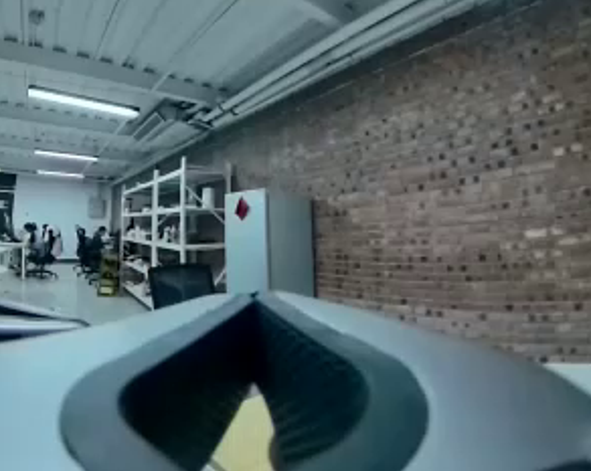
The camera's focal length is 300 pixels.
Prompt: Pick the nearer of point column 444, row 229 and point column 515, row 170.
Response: Point column 515, row 170

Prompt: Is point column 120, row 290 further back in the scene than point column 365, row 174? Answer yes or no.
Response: Yes

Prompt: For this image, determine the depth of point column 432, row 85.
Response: 6 ft

